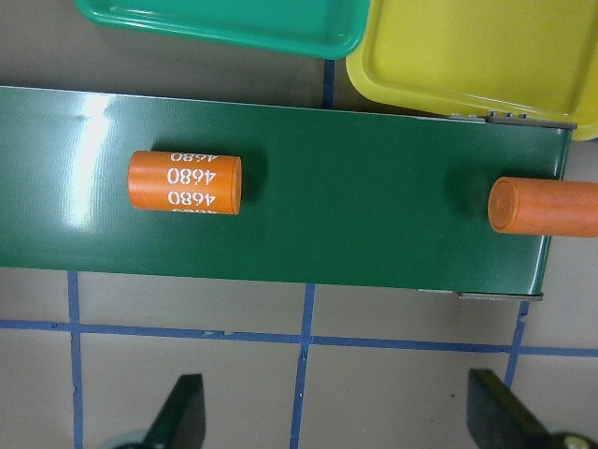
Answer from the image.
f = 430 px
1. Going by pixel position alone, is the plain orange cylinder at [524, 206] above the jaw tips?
yes
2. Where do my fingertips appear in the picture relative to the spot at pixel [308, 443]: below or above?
above
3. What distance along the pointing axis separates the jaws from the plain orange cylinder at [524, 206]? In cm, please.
18.4
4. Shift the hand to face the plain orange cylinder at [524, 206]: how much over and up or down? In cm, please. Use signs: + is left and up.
-16.1, 5.2
